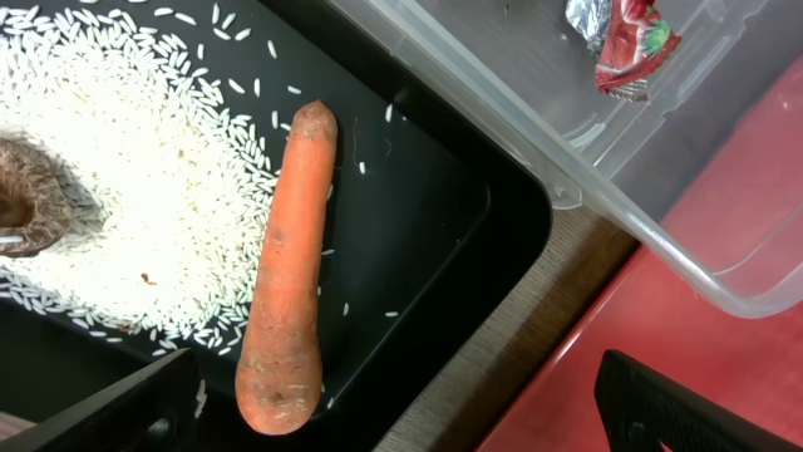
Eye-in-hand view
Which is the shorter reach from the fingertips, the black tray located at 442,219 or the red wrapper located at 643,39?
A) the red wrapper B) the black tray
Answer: B
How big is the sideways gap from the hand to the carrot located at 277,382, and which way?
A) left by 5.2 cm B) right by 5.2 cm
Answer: A
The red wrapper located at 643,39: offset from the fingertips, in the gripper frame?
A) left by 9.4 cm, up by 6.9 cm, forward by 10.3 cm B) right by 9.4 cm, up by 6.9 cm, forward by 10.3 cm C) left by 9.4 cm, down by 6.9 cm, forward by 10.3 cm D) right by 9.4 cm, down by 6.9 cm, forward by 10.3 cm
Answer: B
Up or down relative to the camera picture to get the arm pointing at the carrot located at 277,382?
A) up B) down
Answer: B
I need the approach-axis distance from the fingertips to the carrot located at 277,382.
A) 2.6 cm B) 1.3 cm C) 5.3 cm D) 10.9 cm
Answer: C
